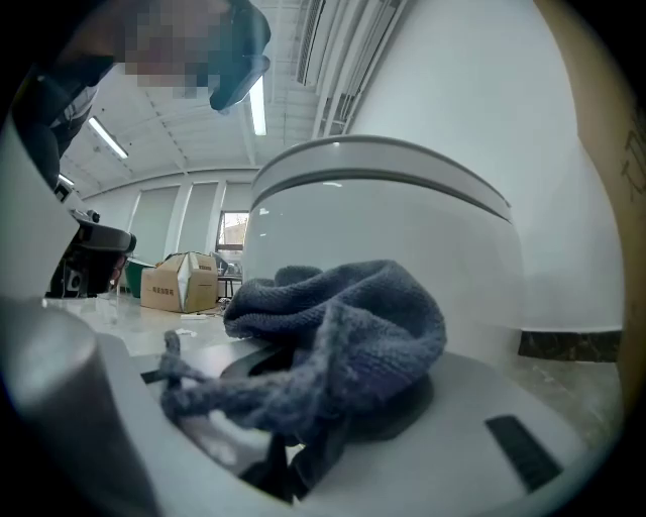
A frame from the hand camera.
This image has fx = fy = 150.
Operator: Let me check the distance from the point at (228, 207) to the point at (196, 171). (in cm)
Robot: I get 128.1 cm.
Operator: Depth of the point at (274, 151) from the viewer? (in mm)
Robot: 2608 mm, roughly.
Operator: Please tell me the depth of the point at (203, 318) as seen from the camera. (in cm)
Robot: Somewhere near 109.2 cm.
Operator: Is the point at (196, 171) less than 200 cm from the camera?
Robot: No
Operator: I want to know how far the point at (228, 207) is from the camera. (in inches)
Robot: 111.0 in, roughly.
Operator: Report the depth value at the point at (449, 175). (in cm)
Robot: 14.9 cm, roughly.
